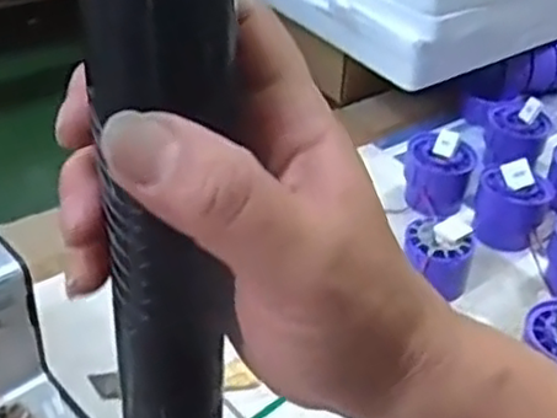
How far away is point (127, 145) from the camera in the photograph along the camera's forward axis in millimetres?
191

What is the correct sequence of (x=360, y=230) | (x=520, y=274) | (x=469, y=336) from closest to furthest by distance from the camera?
(x=360, y=230)
(x=469, y=336)
(x=520, y=274)

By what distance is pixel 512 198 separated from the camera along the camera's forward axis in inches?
22.89

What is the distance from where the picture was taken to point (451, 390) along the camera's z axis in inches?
9.30

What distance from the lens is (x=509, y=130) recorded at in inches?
26.15

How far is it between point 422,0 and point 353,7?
79mm

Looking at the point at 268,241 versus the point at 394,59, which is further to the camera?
the point at 394,59

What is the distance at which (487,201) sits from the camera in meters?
0.594

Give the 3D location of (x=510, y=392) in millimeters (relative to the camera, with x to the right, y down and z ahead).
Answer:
(71, 56, 240)

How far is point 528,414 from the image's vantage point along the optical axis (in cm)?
23.9

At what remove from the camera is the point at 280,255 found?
194 mm

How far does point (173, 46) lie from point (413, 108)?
590mm

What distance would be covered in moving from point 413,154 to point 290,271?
1.473 ft

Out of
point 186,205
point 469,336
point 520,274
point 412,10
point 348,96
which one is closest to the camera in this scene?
point 186,205

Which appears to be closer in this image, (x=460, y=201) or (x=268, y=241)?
(x=268, y=241)

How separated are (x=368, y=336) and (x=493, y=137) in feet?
1.639

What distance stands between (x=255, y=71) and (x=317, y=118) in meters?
0.023

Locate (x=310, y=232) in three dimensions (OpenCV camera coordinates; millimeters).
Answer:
(8, 6, 197)

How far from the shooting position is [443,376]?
0.770 feet

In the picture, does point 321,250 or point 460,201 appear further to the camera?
point 460,201

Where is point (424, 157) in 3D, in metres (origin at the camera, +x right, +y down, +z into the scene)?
(0.117, -0.041, 0.625)

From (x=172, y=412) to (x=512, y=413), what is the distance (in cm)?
11.0

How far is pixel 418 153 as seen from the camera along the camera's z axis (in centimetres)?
63.2
